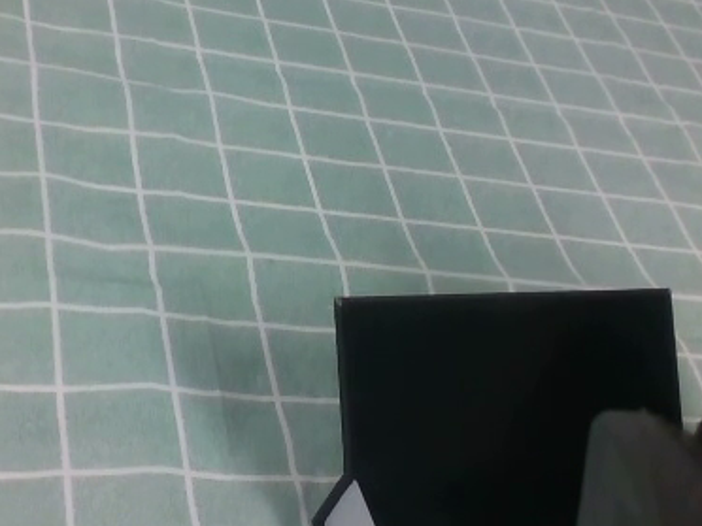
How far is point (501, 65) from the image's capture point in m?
0.750

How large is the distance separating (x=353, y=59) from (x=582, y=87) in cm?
16.6

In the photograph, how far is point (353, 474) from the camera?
403 millimetres

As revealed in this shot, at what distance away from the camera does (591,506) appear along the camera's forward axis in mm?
115

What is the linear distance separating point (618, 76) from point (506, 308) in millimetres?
401

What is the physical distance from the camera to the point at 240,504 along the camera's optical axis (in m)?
0.449

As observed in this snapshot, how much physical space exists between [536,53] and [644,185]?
0.124 metres

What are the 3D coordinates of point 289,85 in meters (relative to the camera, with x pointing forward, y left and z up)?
(0.651, 0.035, 0.102)

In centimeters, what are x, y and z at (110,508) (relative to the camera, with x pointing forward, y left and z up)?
(42.5, 9.0, -9.3)

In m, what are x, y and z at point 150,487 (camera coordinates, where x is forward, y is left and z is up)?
(0.438, 0.078, -0.087)

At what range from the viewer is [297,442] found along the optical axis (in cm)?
48.0

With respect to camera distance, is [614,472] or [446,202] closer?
[614,472]

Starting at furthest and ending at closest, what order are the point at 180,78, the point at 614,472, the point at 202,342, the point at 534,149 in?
1. the point at 534,149
2. the point at 180,78
3. the point at 202,342
4. the point at 614,472

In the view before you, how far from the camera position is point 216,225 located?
1.805ft

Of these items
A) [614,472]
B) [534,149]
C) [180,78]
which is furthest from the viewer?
[534,149]

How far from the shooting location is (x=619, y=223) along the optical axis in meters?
0.676

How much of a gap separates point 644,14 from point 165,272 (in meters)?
0.499

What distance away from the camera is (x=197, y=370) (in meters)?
0.485

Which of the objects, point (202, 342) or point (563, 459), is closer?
point (563, 459)

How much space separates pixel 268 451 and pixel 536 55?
40.3cm

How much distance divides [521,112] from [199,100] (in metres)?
0.216

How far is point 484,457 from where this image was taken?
421 millimetres
